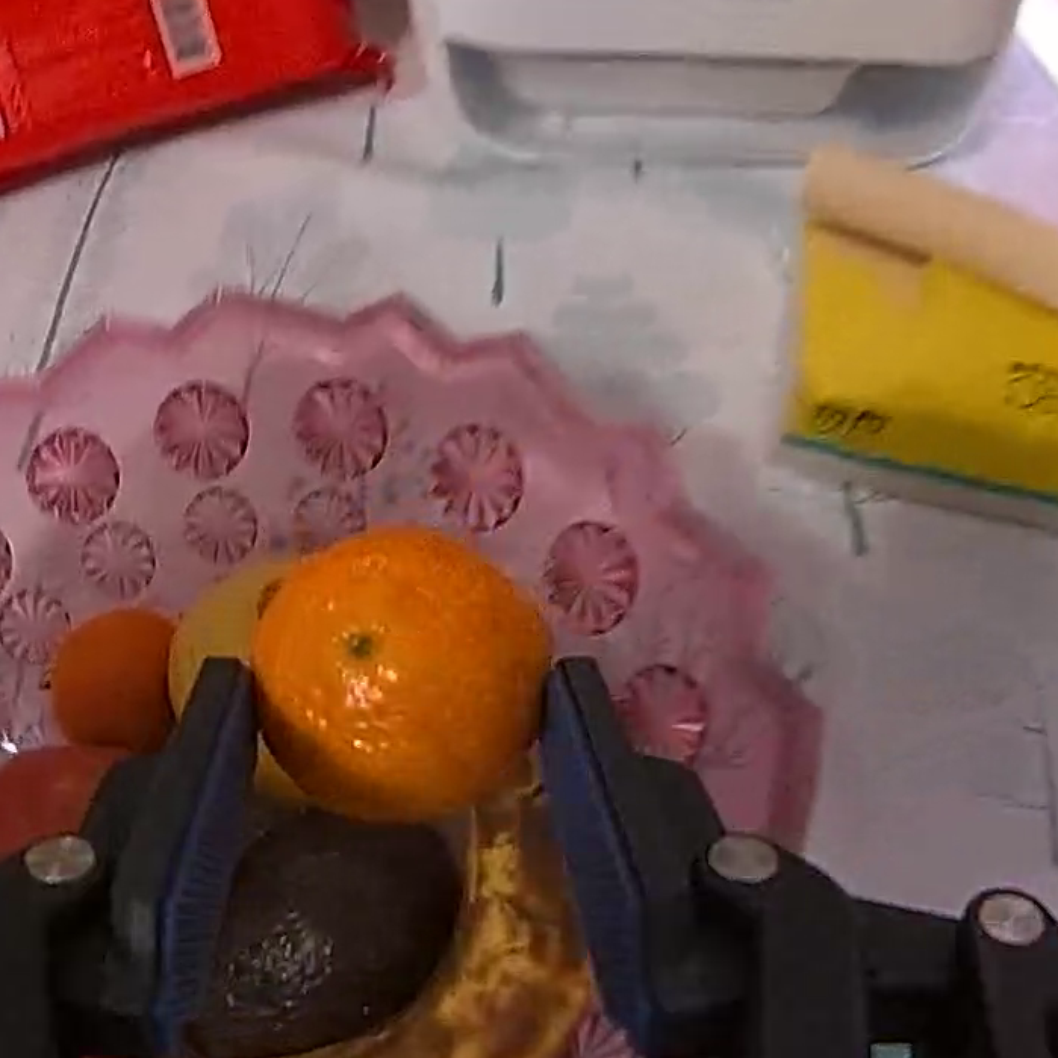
> At which pixel can you see a red package, and how far away, in inches?
[77, 3], 14.3in
> How wide must the gripper open to fit around the mandarin at pixel [401, 668] in inches?
1.5
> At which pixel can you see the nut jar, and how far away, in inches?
Nut jar not visible.
